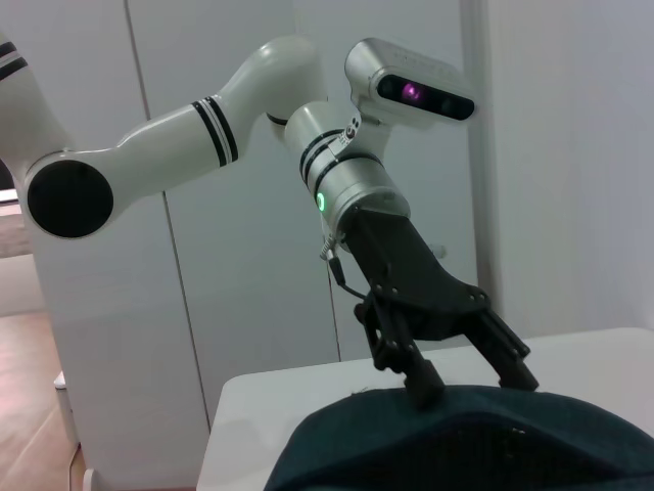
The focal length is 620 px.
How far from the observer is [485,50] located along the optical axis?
1103 millimetres

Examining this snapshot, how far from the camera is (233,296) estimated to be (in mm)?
1290

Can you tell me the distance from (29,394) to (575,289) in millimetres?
1724

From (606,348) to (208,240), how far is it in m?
0.77

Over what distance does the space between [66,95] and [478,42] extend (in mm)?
740

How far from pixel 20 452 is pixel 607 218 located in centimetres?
156.8

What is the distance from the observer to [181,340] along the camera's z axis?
4.287 ft

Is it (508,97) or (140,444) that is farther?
(140,444)

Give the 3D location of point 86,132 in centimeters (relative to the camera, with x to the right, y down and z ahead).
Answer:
(-45.0, -20.8, 113.4)

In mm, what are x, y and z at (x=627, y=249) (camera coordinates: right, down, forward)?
(375, 3, 796)

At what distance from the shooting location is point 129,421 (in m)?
1.35

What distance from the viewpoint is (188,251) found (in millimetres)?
1254

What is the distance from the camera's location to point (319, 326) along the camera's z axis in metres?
1.32

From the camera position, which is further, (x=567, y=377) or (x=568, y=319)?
(x=568, y=319)

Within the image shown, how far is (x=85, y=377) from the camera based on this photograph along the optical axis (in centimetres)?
131.1

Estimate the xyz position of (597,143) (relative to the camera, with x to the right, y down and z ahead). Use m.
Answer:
(0.344, -0.135, 0.815)

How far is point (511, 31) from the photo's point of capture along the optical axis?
99.7 cm

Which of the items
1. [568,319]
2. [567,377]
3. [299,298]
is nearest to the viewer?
[567,377]

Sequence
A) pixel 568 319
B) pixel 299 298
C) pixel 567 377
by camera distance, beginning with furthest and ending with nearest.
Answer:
1. pixel 299 298
2. pixel 568 319
3. pixel 567 377

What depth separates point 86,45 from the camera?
3.571 ft

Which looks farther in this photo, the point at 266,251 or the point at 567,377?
the point at 266,251

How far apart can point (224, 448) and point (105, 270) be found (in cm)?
70.6

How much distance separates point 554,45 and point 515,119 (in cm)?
18.0
